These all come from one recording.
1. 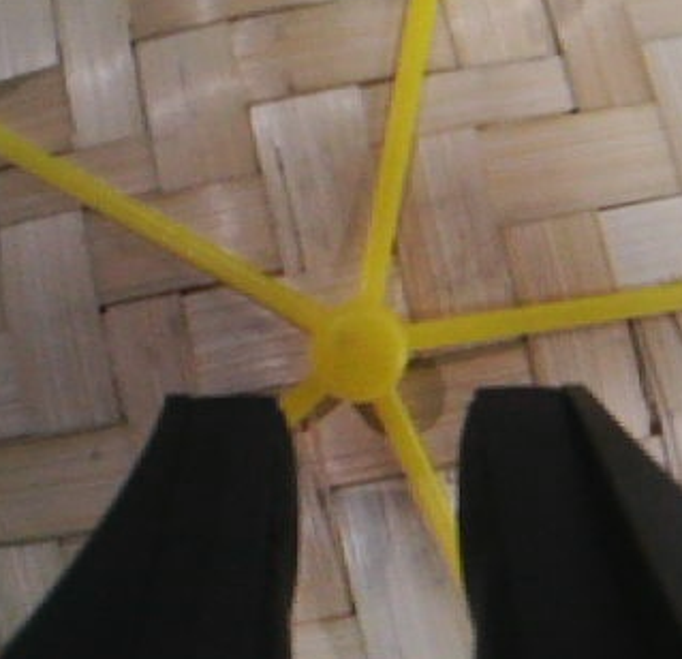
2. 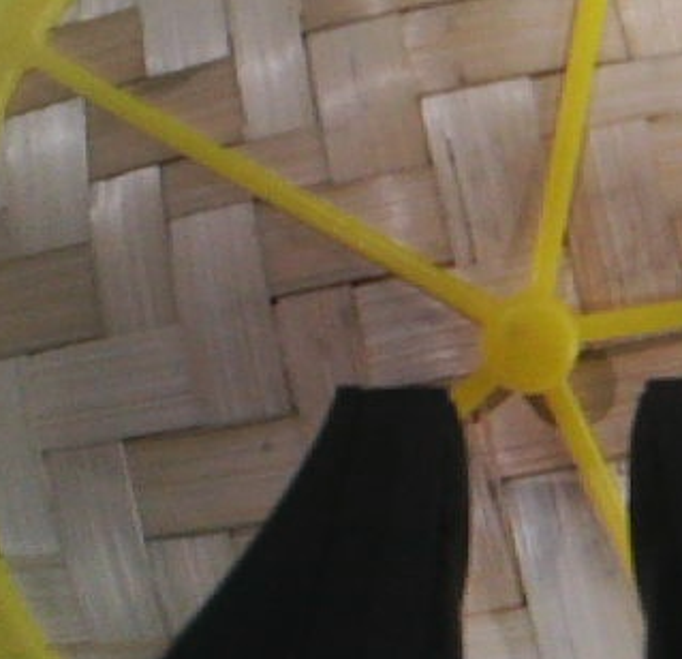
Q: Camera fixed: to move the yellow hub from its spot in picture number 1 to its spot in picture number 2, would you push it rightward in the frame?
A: yes
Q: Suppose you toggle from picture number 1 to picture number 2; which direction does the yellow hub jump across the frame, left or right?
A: right
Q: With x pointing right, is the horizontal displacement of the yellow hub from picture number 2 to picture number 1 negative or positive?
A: negative
